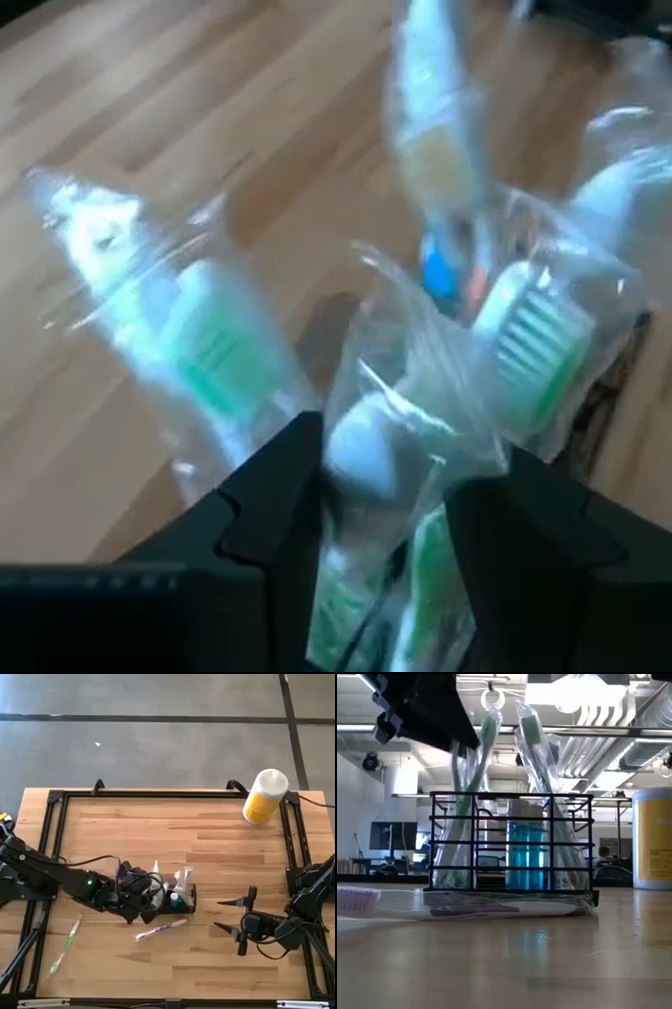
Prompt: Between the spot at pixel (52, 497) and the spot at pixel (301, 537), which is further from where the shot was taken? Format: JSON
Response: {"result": "spot at pixel (52, 497)"}

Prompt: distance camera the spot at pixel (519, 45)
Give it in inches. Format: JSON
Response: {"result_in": 19.0}

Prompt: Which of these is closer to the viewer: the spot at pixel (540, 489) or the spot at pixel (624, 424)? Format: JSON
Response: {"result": "spot at pixel (540, 489)"}

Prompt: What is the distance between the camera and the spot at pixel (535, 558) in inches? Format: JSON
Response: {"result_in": 2.7}

